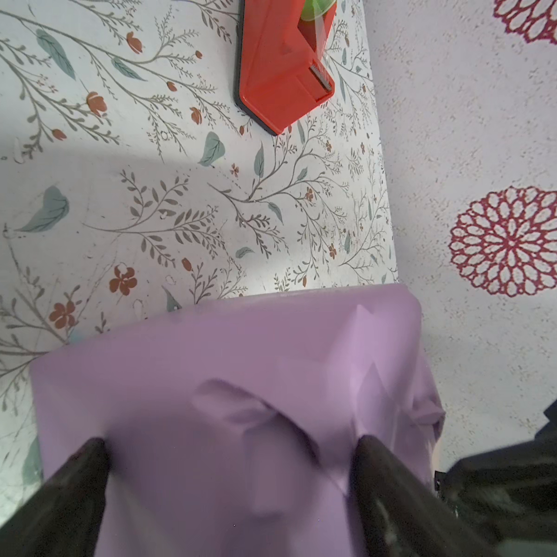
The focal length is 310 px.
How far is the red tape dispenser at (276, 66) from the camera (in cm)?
24.9
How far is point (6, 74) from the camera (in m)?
0.141
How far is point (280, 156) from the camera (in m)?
0.292
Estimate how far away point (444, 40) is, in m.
0.527
